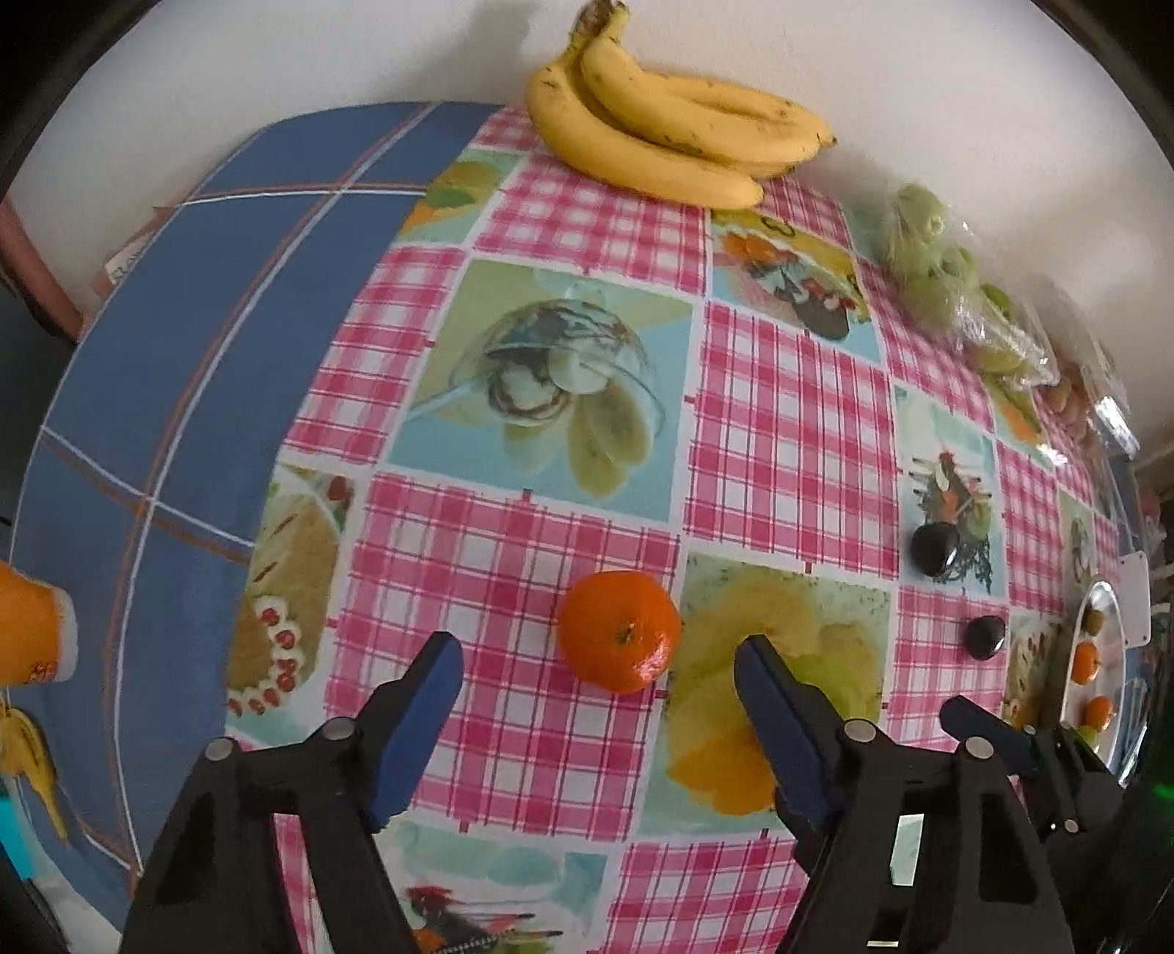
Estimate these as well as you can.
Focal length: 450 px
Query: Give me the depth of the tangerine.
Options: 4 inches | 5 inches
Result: 5 inches
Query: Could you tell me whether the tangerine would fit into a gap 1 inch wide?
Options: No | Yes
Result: No
